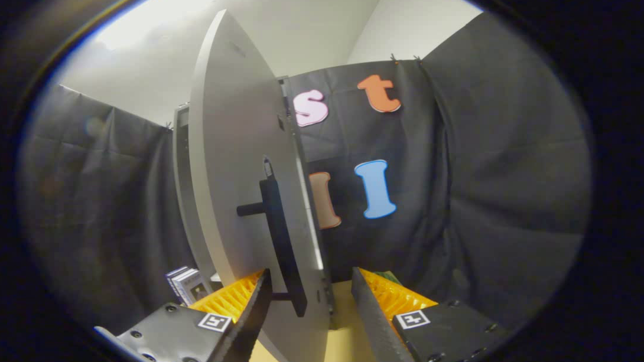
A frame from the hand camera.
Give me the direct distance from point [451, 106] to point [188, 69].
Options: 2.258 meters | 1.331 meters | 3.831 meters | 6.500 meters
2.258 meters
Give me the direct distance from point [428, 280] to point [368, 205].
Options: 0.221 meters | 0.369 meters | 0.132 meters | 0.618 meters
0.618 meters
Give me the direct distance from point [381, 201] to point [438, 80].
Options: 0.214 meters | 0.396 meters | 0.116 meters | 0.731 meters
0.731 meters
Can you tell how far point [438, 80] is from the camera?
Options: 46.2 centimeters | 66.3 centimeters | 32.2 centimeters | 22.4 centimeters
66.3 centimeters
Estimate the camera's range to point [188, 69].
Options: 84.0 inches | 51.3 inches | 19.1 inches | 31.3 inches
51.3 inches
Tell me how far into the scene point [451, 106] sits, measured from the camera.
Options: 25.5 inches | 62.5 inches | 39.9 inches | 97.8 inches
25.5 inches
